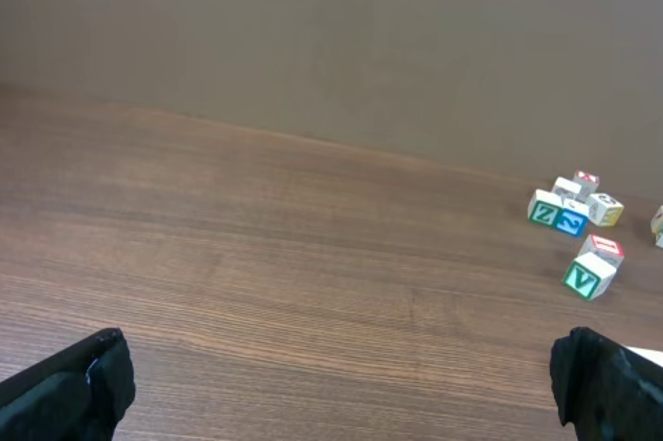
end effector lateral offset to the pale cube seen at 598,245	254 mm right
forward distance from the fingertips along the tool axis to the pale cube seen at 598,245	315 mm
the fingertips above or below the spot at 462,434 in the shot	above
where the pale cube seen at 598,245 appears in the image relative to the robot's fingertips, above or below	above
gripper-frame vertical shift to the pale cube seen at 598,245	176 mm down
